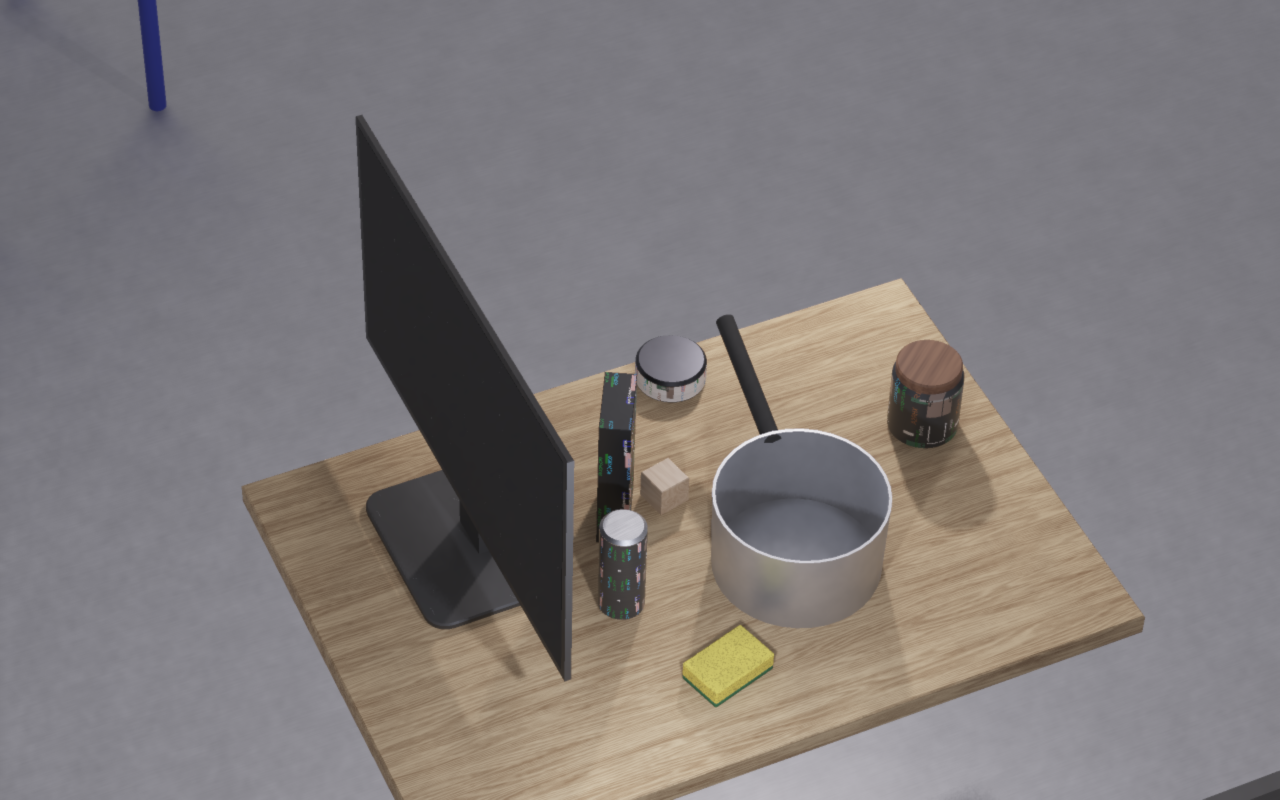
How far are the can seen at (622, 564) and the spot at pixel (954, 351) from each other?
0.50 metres
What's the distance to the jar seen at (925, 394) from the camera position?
4.04 metres
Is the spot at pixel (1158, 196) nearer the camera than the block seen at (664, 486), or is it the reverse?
the block seen at (664, 486)
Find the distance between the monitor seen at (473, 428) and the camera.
3.79 metres
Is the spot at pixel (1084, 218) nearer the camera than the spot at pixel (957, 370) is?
nope
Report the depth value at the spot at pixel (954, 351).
4.07 metres
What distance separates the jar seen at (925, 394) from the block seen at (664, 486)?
0.32 metres
